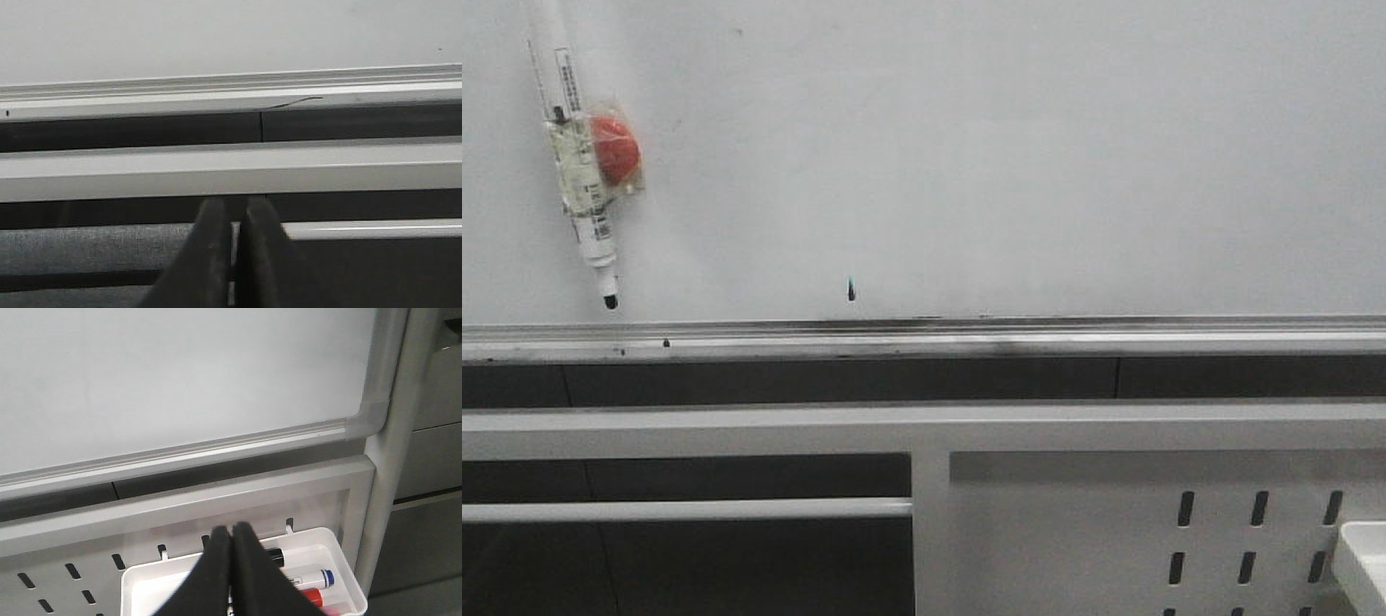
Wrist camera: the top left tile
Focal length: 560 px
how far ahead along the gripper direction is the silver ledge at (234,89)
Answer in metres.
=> 0.143
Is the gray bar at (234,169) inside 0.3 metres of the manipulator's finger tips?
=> Yes.
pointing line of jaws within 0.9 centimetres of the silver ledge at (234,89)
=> No.
